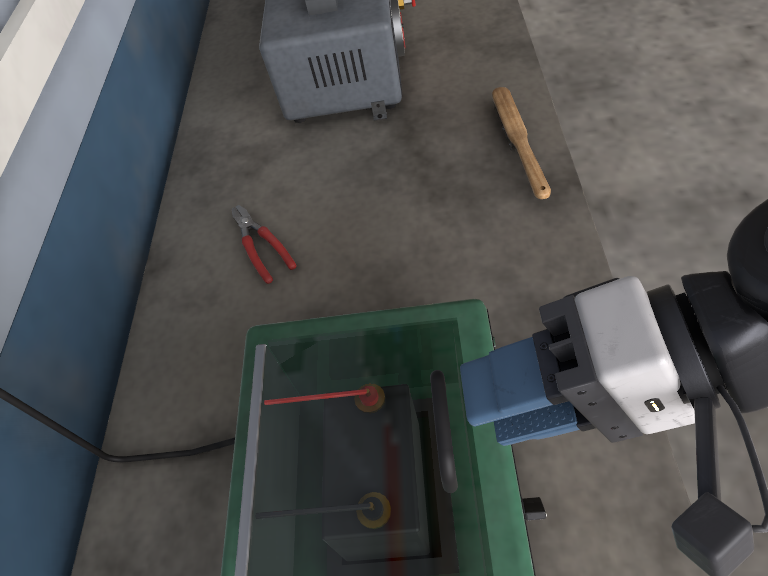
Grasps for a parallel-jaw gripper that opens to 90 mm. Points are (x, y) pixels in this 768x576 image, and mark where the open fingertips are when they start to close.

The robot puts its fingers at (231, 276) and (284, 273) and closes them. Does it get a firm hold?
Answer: No

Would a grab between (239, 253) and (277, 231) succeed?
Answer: Yes

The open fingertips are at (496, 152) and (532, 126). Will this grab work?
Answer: Yes

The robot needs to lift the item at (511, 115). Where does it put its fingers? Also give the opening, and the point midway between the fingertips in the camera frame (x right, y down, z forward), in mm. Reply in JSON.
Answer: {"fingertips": [[504, 153], [533, 147]], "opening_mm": 48, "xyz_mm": [219, -223, 937]}

